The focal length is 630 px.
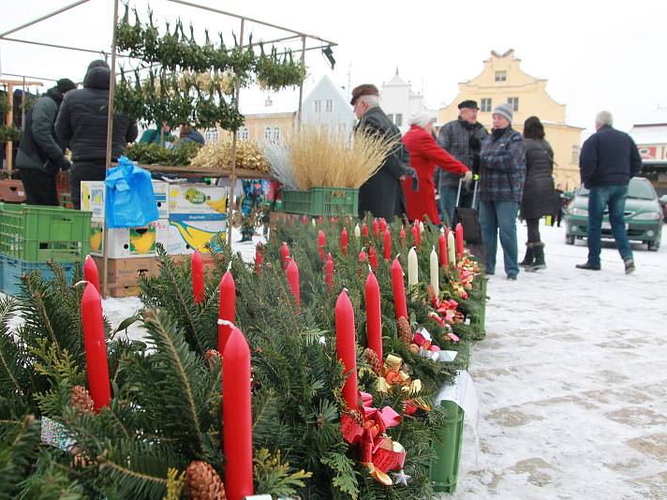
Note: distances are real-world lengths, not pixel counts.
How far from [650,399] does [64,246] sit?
13.8ft

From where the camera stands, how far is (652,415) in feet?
10.1

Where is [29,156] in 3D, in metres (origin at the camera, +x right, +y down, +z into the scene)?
(-3.26, -1.00, 6.71)

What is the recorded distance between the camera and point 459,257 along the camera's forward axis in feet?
12.6

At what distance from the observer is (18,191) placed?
25.8 feet

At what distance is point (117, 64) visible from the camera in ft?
17.7

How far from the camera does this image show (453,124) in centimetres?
740

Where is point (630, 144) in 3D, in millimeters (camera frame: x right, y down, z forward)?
(3720, -1318, 7853)

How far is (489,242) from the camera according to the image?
23.6ft

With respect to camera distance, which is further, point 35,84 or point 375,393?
point 35,84

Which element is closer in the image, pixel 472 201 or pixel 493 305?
pixel 493 305

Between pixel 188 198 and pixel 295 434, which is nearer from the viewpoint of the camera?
pixel 295 434

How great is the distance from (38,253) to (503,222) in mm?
4601

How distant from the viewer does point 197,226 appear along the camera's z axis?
18.7 feet

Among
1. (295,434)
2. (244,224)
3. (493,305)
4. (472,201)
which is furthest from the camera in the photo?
(244,224)

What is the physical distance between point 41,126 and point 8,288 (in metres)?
2.13

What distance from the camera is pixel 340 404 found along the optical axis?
4.01 ft

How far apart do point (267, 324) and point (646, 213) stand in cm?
1267

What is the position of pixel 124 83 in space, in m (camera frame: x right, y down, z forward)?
(-1.68, -1.33, 5.01)

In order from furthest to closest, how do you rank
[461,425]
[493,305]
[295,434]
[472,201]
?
[472,201]
[493,305]
[461,425]
[295,434]

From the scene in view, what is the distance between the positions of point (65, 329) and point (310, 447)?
0.54 m

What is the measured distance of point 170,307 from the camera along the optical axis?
1.51 metres

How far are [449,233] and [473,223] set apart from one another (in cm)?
364
